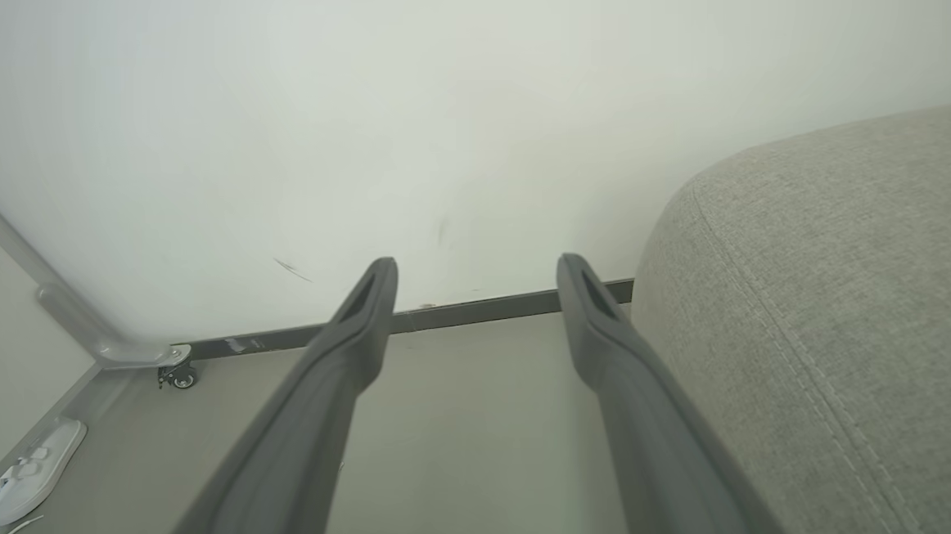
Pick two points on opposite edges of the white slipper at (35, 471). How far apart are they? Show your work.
Actual size: about 7.4 cm
Edge pixels: (20, 457), (53, 489)
Size in the image = sqrt((53 - 20)^2 + (489 - 457)^2) = 46 px
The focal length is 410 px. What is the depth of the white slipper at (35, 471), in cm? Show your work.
Depth = focal length * actual size / size in the image = 410 * 7.4 / 46 = 66.0 cm
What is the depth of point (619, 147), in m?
0.49
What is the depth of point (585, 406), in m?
0.52
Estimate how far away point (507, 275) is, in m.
0.62
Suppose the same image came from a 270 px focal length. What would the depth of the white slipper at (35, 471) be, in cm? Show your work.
Depth = focal length * actual size / size in the image = 270 * 7.4 / 46 = 43.4 cm
